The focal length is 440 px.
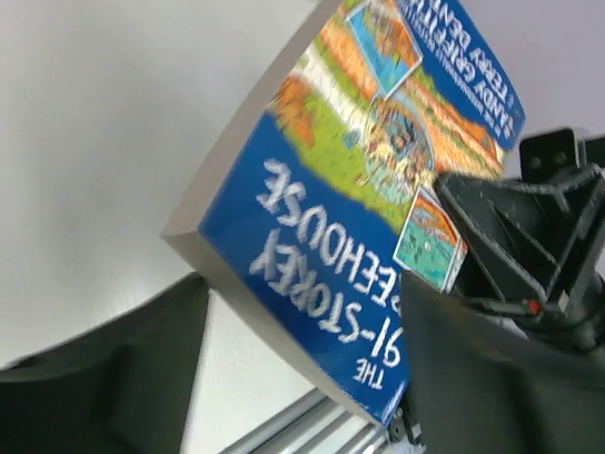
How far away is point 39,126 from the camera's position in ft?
0.84

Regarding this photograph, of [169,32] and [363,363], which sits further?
[169,32]

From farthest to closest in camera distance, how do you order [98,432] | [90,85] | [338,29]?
[90,85] > [338,29] > [98,432]

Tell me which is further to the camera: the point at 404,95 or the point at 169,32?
the point at 169,32

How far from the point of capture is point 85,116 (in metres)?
0.28

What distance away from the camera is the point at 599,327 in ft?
0.85

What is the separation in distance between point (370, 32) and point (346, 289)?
4.27 inches

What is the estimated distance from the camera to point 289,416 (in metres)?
0.38

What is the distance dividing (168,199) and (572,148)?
0.936 ft

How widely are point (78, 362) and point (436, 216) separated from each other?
168 millimetres

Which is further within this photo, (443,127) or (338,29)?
(443,127)

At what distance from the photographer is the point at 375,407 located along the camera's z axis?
0.17m

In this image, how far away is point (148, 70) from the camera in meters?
0.31

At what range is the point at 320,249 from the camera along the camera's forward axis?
157mm

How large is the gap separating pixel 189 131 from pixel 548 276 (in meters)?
0.26

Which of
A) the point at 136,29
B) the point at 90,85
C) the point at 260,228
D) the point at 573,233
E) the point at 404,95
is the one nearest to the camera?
the point at 260,228

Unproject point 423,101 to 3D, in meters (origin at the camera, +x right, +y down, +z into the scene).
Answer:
(0.056, -0.058, 0.203)

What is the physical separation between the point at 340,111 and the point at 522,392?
0.417 feet

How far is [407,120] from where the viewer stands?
0.639 ft

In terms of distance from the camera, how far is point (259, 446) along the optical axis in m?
0.35

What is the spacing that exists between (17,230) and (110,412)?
8.41 inches

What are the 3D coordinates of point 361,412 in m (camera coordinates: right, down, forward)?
(0.024, 0.076, 0.177)

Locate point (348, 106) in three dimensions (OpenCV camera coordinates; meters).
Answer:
(0.018, -0.047, 0.171)
